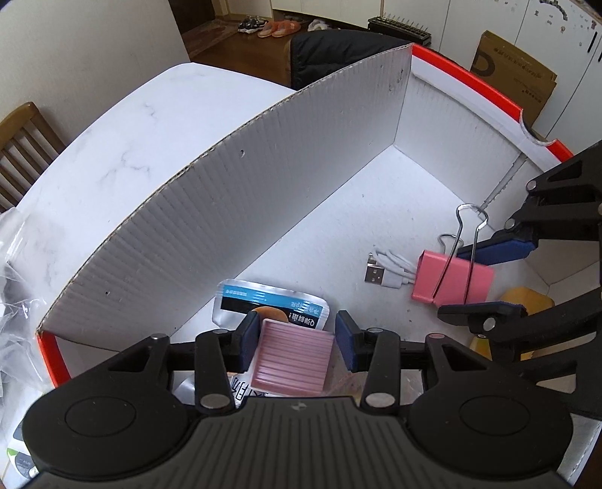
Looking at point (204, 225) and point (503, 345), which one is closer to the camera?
point (503, 345)

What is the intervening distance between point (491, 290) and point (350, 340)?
0.15 meters

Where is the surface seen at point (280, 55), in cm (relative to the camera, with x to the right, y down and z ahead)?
(-12.2, -136.4, 162.2)

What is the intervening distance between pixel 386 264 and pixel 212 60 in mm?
2204

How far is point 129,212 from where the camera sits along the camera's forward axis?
23.9cm

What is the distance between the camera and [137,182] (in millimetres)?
253

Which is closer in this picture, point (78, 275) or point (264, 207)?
point (78, 275)

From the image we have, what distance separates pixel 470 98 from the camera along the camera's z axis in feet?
0.45

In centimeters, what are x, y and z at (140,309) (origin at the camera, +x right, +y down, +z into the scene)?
(-8.8, 3.2, 13.7)

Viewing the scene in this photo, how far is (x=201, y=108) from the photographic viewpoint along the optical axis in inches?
11.40

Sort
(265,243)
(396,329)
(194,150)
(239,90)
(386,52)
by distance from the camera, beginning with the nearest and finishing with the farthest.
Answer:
(386,52) < (396,329) < (265,243) < (194,150) < (239,90)

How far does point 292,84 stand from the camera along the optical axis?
0.38m

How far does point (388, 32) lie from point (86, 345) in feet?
5.88

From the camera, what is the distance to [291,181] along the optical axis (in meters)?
0.17

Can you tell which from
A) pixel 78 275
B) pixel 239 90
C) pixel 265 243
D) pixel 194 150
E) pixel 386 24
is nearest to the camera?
pixel 78 275

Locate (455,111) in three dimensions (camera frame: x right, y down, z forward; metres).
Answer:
(0.109, -0.098, 0.157)

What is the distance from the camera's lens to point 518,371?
0.08 metres

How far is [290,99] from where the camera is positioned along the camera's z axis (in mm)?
121

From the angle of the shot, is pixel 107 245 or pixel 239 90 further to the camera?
pixel 239 90

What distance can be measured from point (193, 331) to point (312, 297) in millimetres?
90

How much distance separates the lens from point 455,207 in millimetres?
212

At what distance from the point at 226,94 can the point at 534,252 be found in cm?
36.3

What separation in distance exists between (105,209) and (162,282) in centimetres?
17.7
